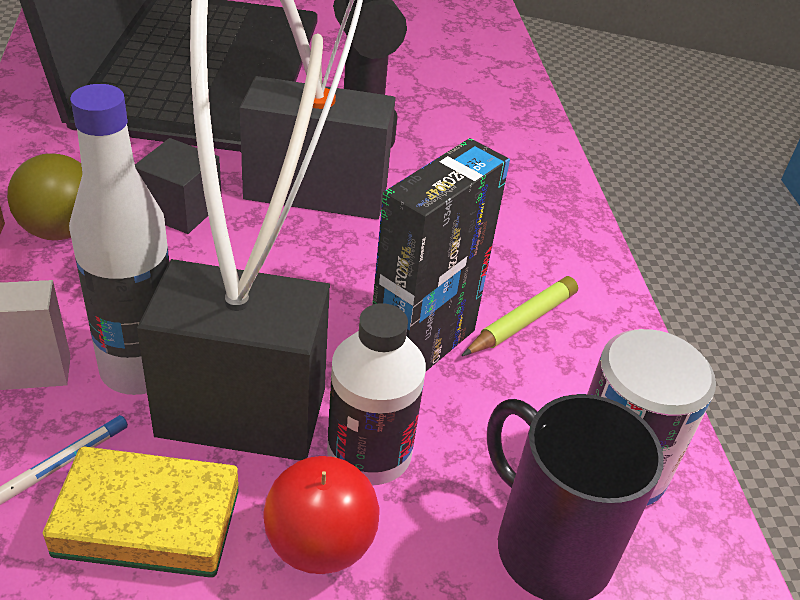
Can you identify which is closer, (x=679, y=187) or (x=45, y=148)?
(x=45, y=148)

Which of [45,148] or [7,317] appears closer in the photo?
[7,317]

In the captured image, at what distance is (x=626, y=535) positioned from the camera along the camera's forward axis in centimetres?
53.0

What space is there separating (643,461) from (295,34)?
1.418ft

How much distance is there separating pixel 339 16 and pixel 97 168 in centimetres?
37.2

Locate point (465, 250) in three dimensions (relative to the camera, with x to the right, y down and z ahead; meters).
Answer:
(0.047, -0.036, 0.645)

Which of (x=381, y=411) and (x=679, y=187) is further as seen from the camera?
(x=679, y=187)

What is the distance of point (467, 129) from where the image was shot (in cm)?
96.7

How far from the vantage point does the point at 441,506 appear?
615 mm

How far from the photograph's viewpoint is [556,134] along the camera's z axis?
97.5 cm

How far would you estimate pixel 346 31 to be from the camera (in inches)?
32.70

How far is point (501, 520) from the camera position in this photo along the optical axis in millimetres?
611

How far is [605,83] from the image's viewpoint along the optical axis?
2808 mm

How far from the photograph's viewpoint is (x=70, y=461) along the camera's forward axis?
0.609m

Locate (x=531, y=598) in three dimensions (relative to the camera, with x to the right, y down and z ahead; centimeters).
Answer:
(8.3, 18.9, 57.0)

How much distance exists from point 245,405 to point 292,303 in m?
0.076

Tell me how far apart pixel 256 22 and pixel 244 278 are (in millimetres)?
601
